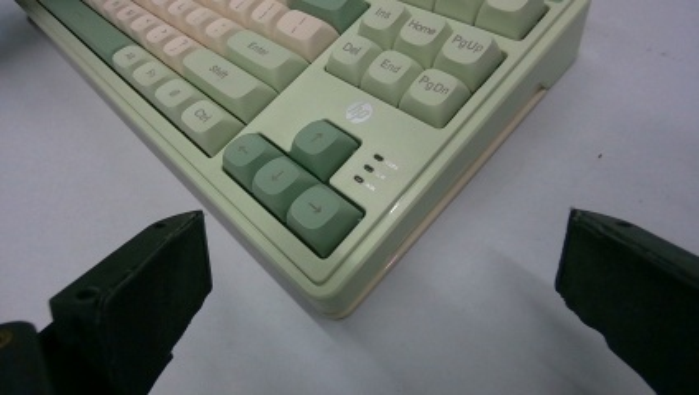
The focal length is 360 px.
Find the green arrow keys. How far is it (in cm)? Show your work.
Location: (294, 181)
Edge pixels: (270, 209), (342, 132)
Span in pixels = sqrt((342 - 270)^2 + (209 - 132)^2) = 105 px
Actual span: about 3.5 cm
Depth = focal length * actual span / span in pixels = 360 * 3.5 / 105 = 12.0 cm
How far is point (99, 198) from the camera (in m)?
0.168
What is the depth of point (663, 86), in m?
0.139
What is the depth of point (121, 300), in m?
0.060
